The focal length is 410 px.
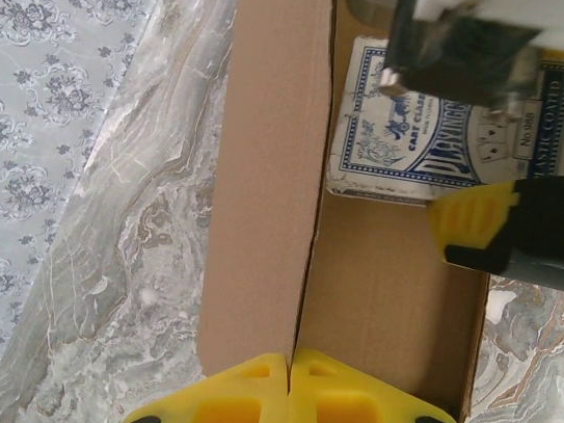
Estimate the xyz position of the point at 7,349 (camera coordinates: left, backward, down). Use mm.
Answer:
(333, -485, 168)

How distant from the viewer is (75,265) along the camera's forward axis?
441mm

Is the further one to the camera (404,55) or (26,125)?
(26,125)

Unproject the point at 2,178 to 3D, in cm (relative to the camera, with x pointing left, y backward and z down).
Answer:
(28.9, -41.7, -3.4)

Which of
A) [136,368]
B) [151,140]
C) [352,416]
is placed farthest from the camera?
[151,140]

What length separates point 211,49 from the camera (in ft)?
1.255

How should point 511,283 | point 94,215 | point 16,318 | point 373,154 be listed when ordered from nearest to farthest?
point 373,154, point 511,283, point 94,215, point 16,318

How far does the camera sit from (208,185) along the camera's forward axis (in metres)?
0.362

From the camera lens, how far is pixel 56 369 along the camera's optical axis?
43.4 centimetres

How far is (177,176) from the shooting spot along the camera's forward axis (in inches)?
15.06

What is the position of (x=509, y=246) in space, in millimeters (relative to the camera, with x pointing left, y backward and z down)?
(-60, -106, 9)

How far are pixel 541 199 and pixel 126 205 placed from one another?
384mm

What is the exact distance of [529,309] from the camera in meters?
0.232

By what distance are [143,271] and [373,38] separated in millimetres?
304

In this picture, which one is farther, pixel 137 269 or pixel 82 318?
pixel 82 318

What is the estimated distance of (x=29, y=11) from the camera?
371 mm

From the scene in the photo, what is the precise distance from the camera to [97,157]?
445mm

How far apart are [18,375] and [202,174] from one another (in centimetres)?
34.2

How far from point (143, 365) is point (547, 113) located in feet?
1.194

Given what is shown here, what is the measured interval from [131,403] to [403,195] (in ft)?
1.115

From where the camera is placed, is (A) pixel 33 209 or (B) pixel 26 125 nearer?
(B) pixel 26 125

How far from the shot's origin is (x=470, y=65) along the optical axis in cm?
7.2

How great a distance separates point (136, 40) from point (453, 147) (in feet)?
1.298
